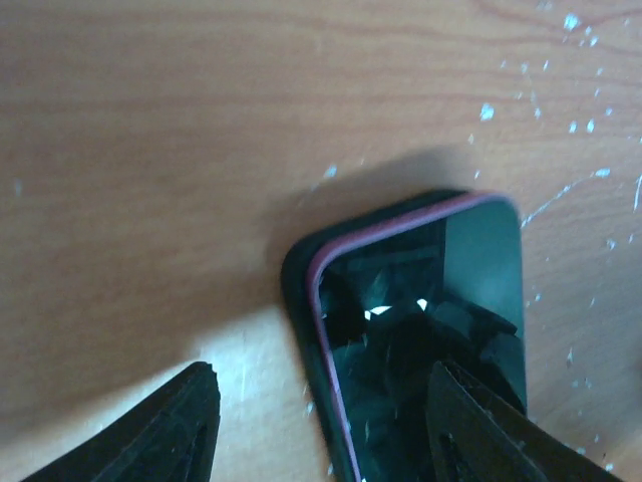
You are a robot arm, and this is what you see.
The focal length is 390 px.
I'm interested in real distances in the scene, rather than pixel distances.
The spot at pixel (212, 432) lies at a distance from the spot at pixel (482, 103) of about 13.4 centimeters.
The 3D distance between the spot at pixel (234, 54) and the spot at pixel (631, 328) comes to 24.7 centimeters.
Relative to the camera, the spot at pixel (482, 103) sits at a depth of 13.8 centimeters.
